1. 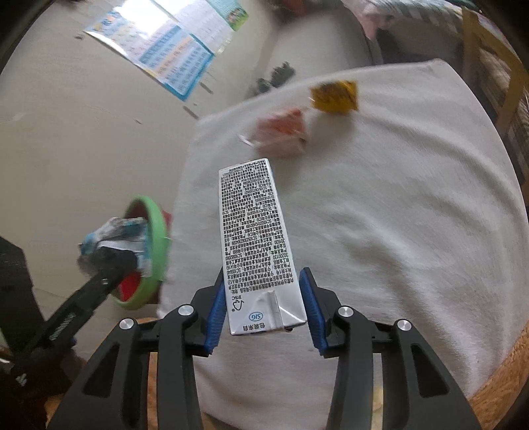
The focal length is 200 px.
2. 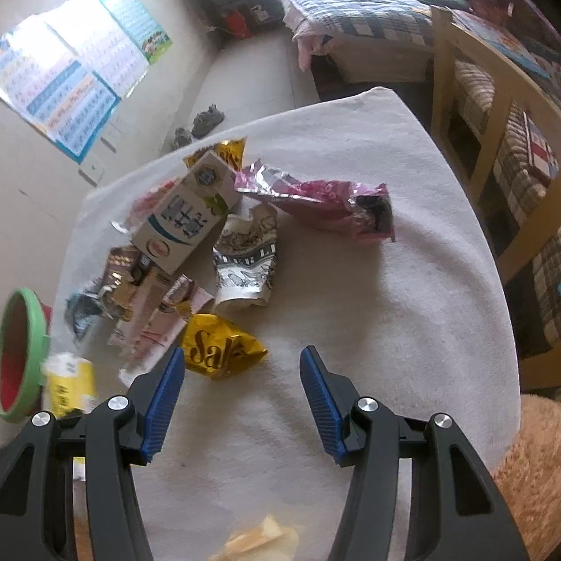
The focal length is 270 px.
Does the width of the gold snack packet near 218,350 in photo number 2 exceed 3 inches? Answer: nope
